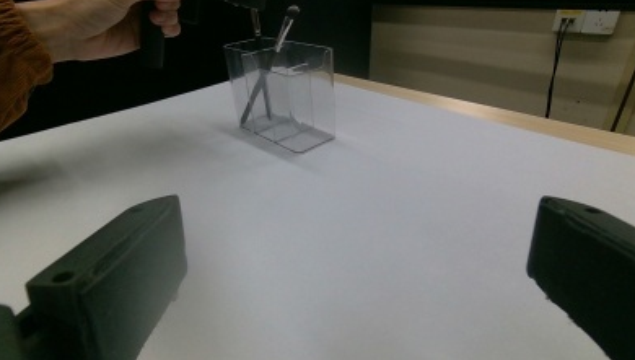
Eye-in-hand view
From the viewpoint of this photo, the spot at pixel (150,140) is 44.3 centimeters away.
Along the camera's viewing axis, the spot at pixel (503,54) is 135.9 centimeters out.
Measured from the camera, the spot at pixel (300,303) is 21.4 centimeters away.
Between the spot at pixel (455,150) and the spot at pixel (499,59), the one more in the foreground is the spot at pixel (455,150).
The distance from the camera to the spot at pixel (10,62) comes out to 31.0 centimeters.
